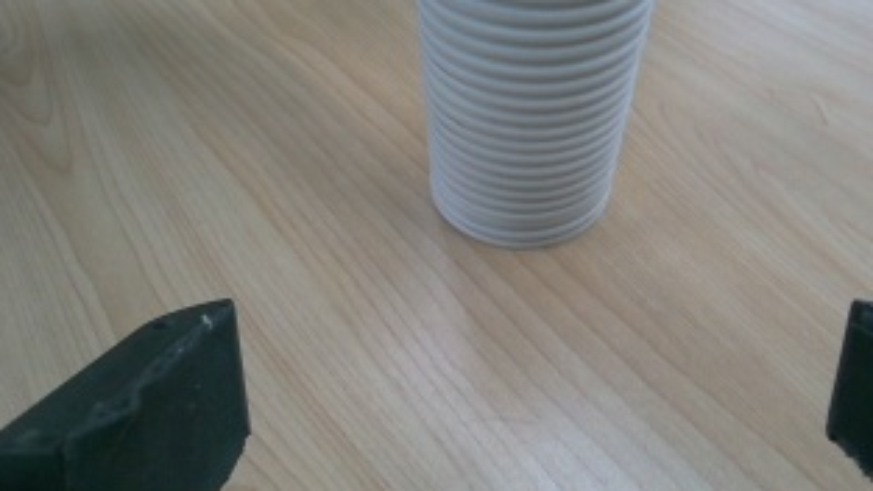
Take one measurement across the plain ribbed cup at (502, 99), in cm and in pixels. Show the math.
Real size ~ 6.5 cm
Edge pixels: (428, 99), (628, 99)
Apparent size = 628 - 428 = 200 px
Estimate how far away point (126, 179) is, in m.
0.26
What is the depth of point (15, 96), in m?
0.29
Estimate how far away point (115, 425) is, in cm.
6.1
